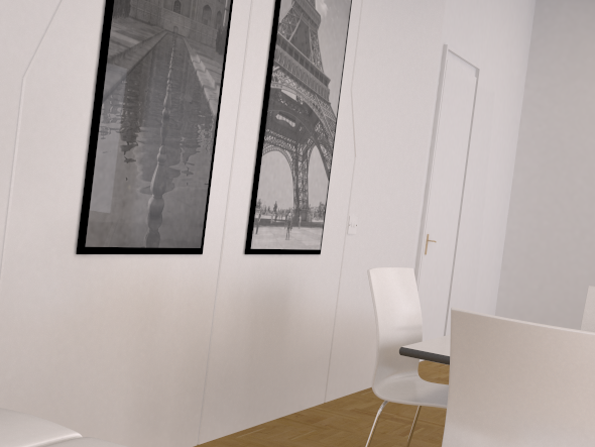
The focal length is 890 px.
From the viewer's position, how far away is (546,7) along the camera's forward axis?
8.77m

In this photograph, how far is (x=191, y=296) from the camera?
12.8 ft

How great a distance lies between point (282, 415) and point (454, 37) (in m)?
3.48

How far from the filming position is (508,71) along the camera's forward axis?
8289 millimetres

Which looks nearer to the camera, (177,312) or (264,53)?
(177,312)

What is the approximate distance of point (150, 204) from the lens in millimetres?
3558

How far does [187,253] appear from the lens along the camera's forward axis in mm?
3828

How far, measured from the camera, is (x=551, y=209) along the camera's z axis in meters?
8.68

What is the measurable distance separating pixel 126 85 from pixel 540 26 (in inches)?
252

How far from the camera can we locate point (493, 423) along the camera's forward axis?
8.09 ft

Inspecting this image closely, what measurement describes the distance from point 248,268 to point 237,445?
0.82 m

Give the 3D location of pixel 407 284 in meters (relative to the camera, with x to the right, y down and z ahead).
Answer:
(0.47, 0.26, 3.80)

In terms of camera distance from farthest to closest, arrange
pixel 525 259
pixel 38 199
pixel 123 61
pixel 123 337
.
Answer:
pixel 525 259 → pixel 123 337 → pixel 123 61 → pixel 38 199

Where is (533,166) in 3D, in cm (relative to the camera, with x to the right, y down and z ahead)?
(235, -56, 878)

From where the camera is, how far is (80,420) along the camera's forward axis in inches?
133

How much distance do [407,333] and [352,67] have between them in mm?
1867

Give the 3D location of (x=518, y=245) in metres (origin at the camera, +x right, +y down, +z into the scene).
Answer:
(2.21, 0.22, 8.82)

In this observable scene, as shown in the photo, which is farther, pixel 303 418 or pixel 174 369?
pixel 303 418

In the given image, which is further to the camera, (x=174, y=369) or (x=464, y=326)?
(x=174, y=369)

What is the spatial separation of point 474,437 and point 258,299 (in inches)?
81.0

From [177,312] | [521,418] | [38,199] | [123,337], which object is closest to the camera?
[521,418]

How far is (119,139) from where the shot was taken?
3.35 metres

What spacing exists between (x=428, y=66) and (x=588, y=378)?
157 inches
